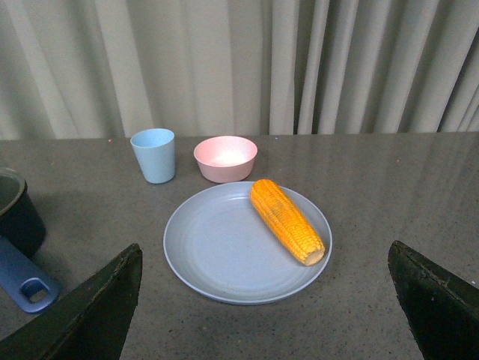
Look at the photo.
Measured from the camera, the plate is 406 mm away.
The real-world width of the corn is close to 47 mm.
The range from the camera to the corn is 397 mm.
distance from the plate at (218, 251) to the corn at (286, 220) is roughly 102 mm
